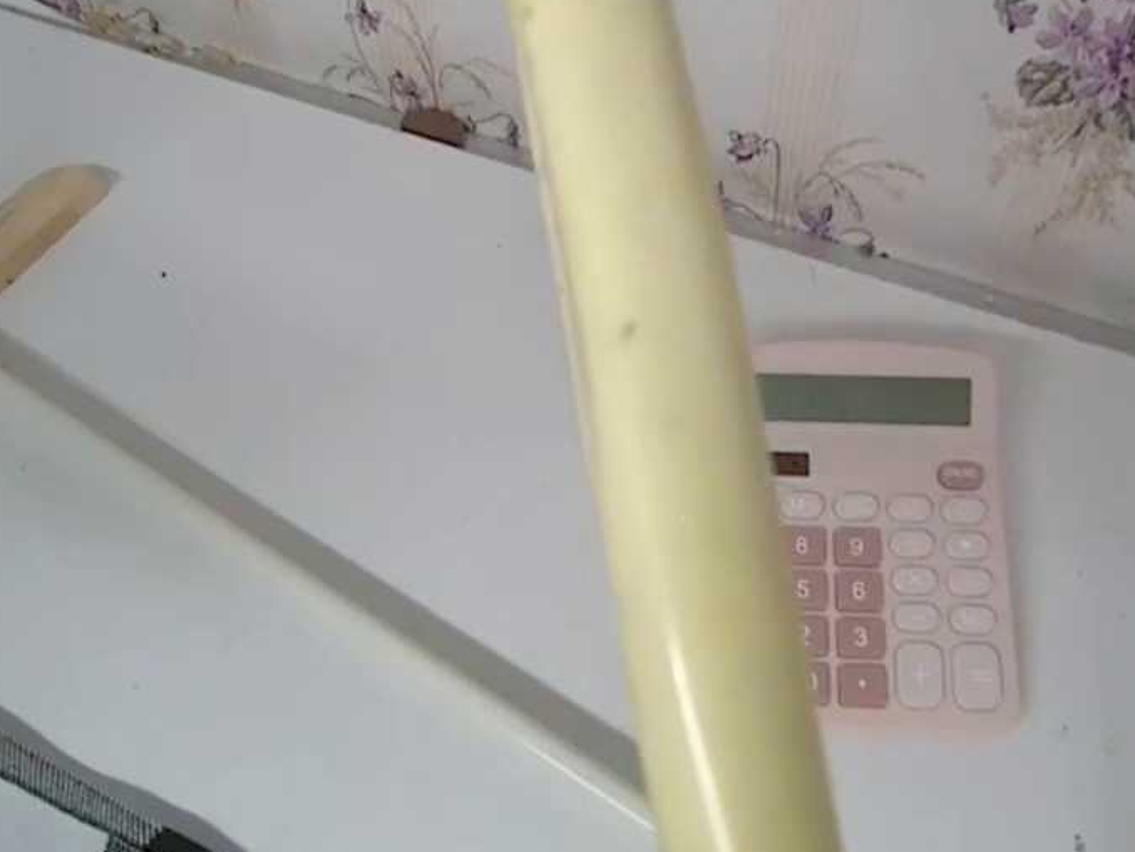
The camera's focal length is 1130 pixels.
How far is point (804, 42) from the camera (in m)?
0.51
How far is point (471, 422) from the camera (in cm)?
51.3
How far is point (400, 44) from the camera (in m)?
0.61
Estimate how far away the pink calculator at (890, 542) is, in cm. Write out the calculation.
Physical size ≈ 14.6 cm
Edges: (873, 341), (906, 730)
Size in the image = √((906 − 873)² + (730 − 341)²) = 390 px
Distance from the camera = focal length × physical size ÷ size in the image = 1130 × 14.6 ÷ 390 = 42.3 cm
